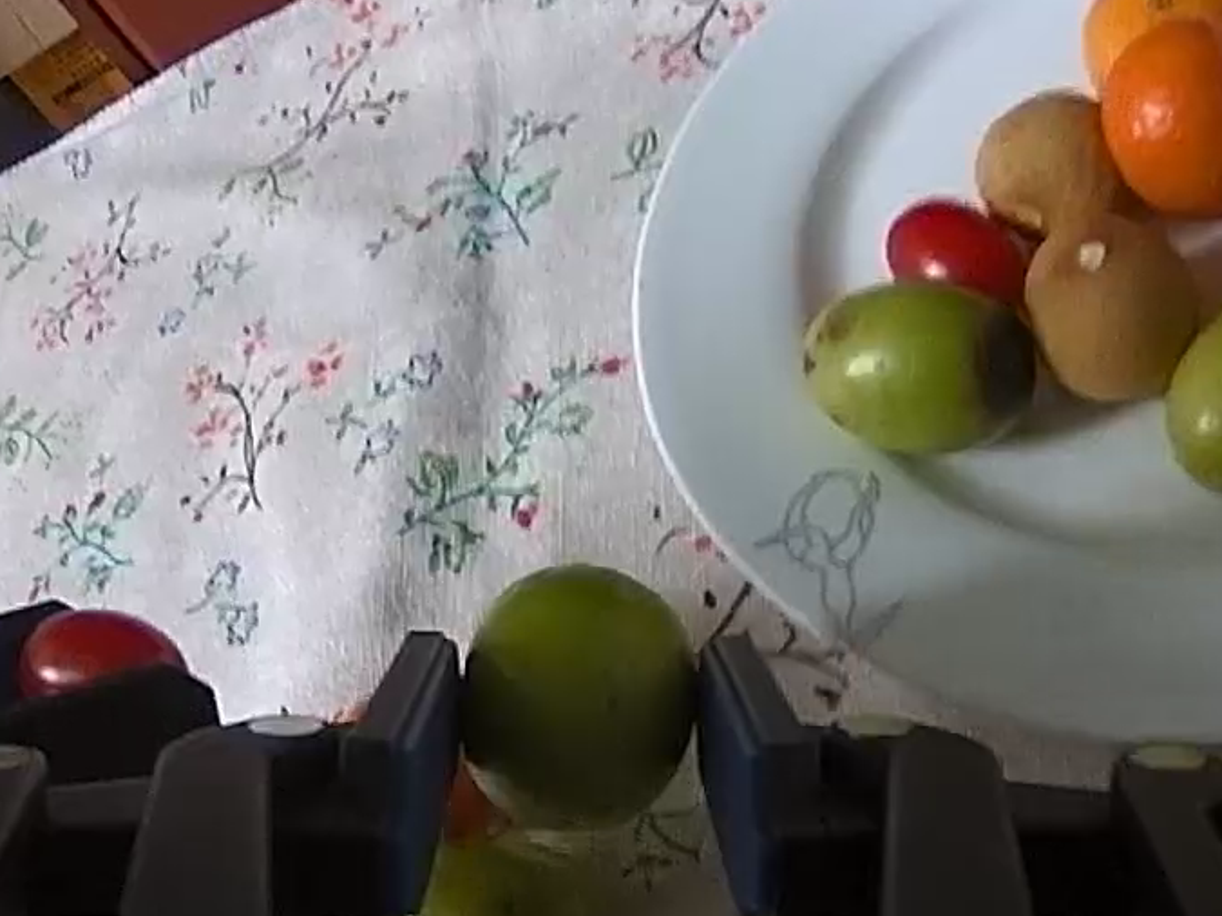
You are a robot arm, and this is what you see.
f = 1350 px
To get the orange fruit located at column 1186, row 100 to the horizontal middle of the wrist-camera image, which way does it need to be moved sideways?
Answer:
left
In the wrist camera image, does the green fruit located at column 915, row 370 need to be moved right or left to be at the orange fruit located at column 1186, row 100?
Answer:
right
In the wrist camera image, does the orange fruit located at column 1186, row 100 need to be moved right or left to be at the small red tomato located at column 945, row 239?
Answer:
left
Based on the image, is the green fruit located at column 915, row 370 more than 1 in across? True or false?
Answer:
true
If the green fruit located at column 915, row 370 were slid to the orange fruit located at column 1186, row 100, which way would it move in the image, down or up?
Answer:
up
Looking at the frame, which way is the orange fruit located at column 1186, row 100 from the small red tomato located at column 945, row 239, up or down?
Answer:
up
